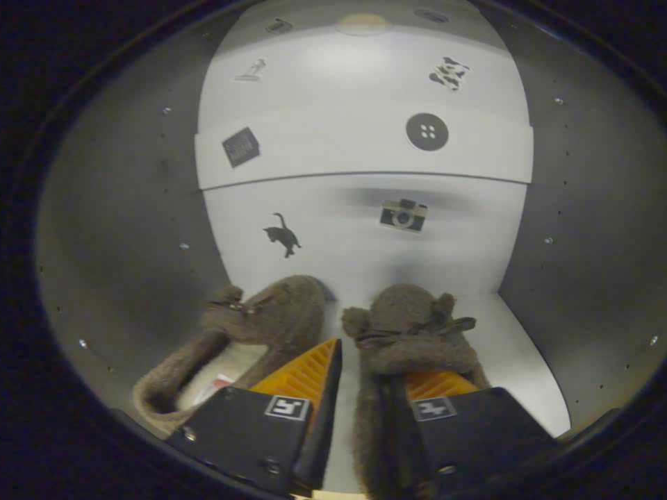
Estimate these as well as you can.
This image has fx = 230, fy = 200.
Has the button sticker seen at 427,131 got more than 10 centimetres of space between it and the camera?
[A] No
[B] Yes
B
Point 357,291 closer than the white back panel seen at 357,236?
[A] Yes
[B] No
B
